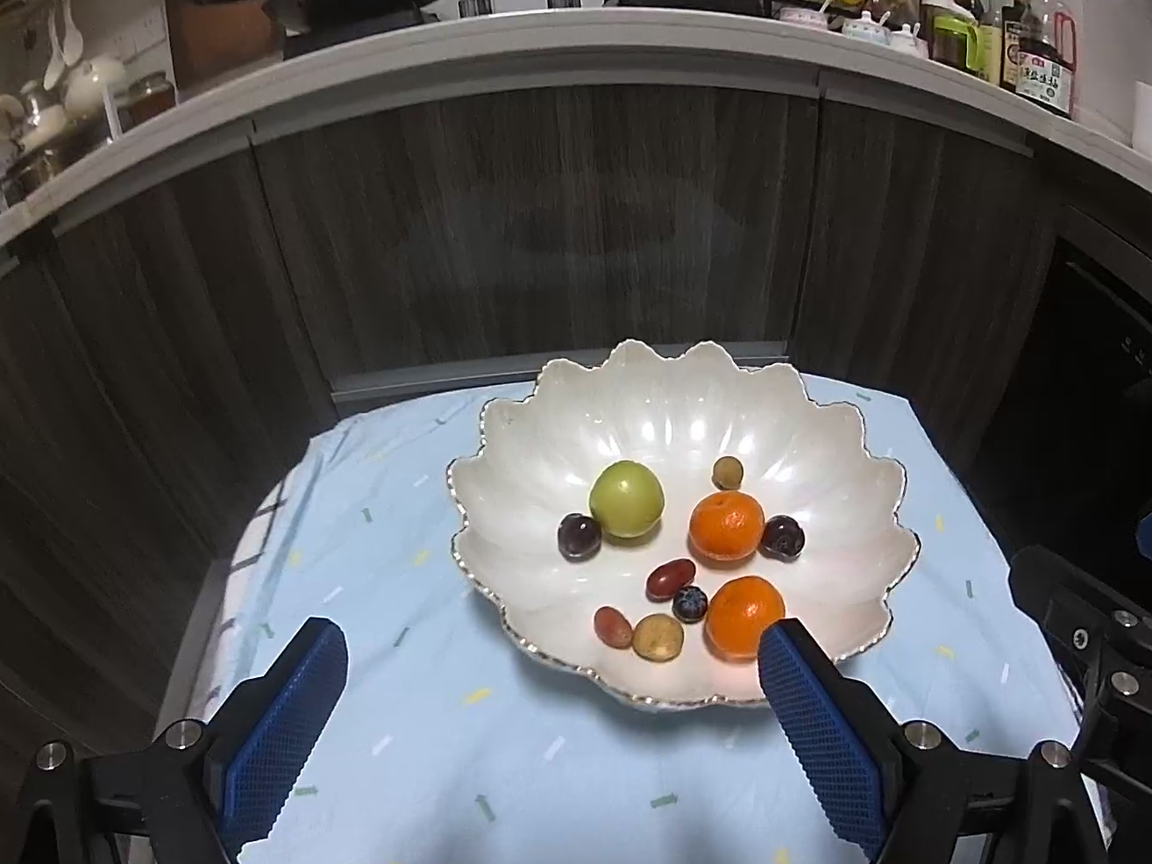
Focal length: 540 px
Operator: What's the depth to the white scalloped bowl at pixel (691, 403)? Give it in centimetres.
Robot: 40.5 centimetres
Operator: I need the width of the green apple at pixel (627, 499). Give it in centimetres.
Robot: 4.6 centimetres
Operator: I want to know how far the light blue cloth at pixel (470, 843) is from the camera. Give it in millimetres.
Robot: 223 millimetres
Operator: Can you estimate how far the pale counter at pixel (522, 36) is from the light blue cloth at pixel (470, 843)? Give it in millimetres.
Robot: 590 millimetres
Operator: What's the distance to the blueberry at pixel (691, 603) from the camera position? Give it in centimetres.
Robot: 30.1 centimetres
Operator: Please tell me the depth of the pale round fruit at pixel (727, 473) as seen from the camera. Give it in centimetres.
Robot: 37.1 centimetres
